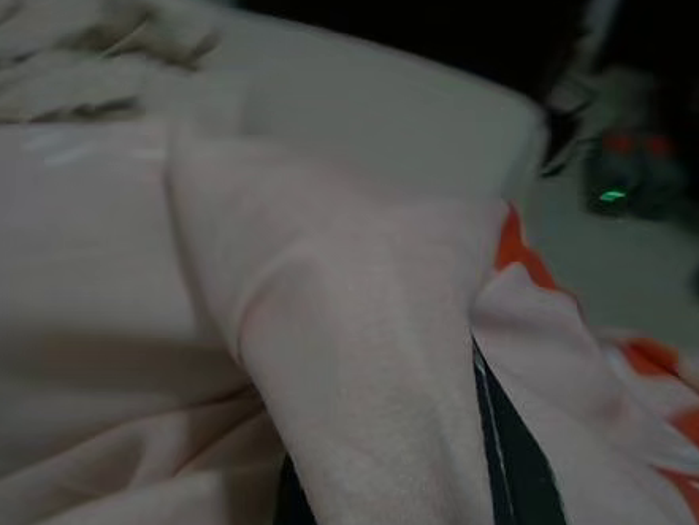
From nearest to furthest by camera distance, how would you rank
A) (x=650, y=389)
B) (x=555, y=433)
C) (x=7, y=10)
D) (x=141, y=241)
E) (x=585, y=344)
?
(x=555, y=433) → (x=141, y=241) → (x=585, y=344) → (x=650, y=389) → (x=7, y=10)

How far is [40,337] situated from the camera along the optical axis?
0.119 meters

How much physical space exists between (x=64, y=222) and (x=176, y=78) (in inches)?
27.26

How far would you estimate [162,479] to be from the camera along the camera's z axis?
3.99 inches

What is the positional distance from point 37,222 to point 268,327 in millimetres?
75

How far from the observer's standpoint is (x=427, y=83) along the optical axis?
93.9 cm

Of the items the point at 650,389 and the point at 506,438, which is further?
the point at 650,389

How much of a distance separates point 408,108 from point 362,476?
2.844 feet

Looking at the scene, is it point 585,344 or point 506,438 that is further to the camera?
point 585,344

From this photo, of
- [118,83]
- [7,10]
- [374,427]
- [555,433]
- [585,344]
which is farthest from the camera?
[7,10]

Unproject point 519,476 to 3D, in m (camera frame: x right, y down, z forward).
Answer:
(0.018, 0.023, 0.068)

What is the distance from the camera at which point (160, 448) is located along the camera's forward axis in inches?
4.37

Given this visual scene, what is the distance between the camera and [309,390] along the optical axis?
6.9 centimetres

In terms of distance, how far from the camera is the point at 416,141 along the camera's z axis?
85.3cm

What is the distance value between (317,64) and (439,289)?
91.1cm

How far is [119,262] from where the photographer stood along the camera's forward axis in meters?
0.122

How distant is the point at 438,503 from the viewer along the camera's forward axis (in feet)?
0.205

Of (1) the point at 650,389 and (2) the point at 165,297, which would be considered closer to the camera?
(2) the point at 165,297

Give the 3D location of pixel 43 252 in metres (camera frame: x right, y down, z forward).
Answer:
(-0.059, -0.002, 0.125)

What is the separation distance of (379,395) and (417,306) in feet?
0.045

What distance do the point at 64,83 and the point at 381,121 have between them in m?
0.392

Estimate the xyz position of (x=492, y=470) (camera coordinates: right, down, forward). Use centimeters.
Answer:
(1.5, 2.2, 6.7)

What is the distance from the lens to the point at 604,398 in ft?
0.515
